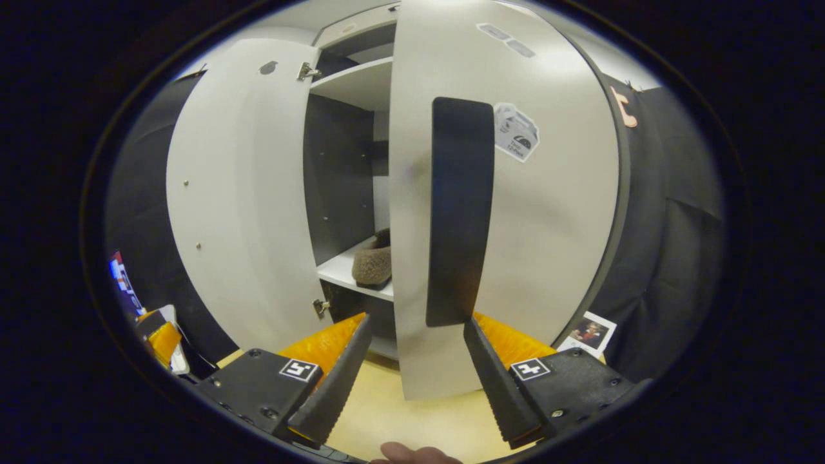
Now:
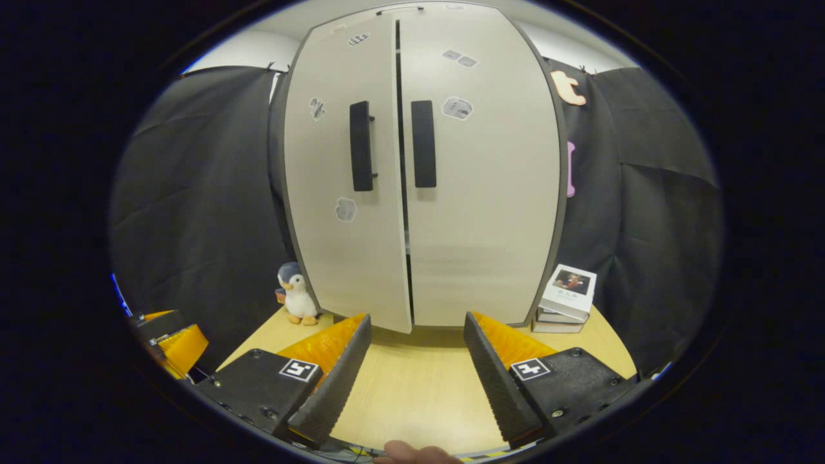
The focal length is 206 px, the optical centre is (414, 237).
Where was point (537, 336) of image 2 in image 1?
hidden
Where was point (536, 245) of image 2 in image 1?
[557, 320]
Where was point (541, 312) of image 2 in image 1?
hidden
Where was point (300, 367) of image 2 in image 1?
on the gripper
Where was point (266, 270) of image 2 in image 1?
hidden
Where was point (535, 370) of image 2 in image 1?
on the gripper
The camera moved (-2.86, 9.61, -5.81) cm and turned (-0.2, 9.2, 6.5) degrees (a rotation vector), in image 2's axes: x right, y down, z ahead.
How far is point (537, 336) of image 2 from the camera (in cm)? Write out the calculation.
Same point in image 1: hidden, so can't triangulate
Depth ~ 46.4 cm
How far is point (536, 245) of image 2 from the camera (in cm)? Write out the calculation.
Same point in image 1: (557, 320)
Lens distortion: too large to triangulate
Depth ~ 30.7 cm
